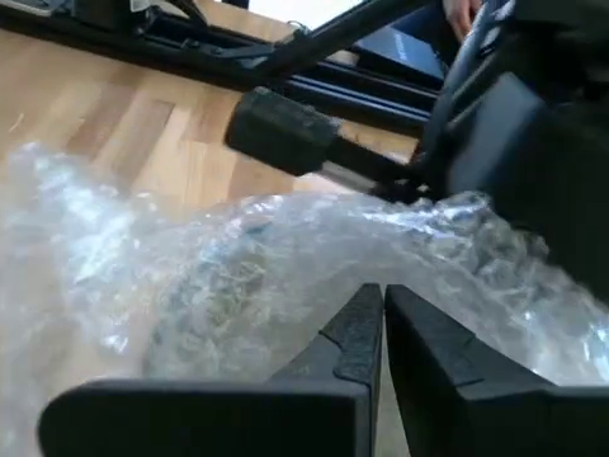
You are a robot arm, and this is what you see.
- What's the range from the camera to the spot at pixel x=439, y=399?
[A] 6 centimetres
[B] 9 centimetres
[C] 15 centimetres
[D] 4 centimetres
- A
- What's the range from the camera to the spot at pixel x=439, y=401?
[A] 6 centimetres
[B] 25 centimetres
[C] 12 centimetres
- A
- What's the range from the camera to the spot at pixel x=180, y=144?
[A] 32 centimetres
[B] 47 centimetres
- A
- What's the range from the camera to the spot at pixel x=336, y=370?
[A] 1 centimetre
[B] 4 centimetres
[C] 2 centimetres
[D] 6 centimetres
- D
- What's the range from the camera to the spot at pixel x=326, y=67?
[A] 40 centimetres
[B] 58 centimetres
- A
